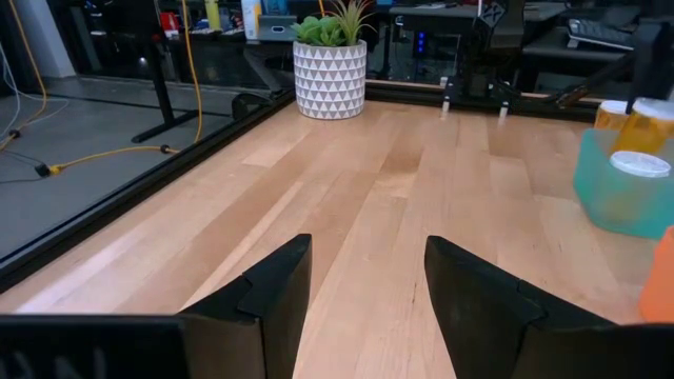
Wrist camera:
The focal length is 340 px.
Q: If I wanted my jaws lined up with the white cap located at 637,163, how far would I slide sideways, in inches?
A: Right by 10.7 inches
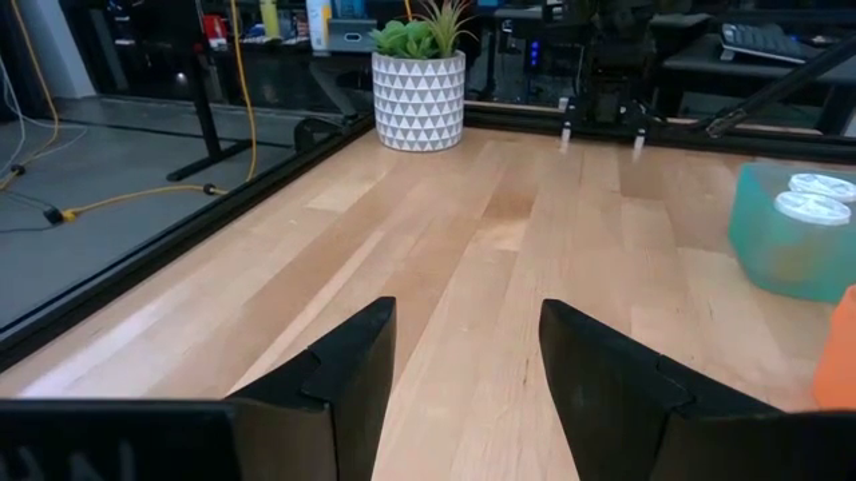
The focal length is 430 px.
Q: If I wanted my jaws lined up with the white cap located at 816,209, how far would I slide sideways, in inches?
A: Right by 10.9 inches
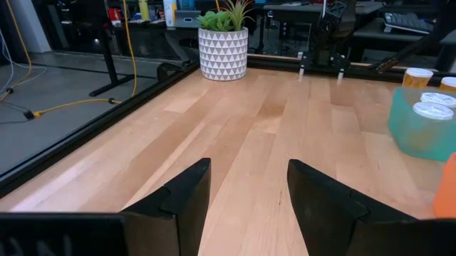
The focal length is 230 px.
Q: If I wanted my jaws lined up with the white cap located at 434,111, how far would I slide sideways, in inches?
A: Right by 10.9 inches
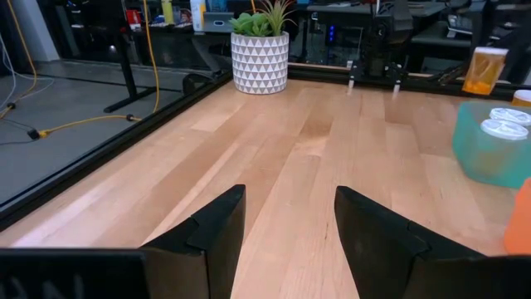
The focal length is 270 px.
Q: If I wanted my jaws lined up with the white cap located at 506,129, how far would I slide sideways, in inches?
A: Right by 10.8 inches
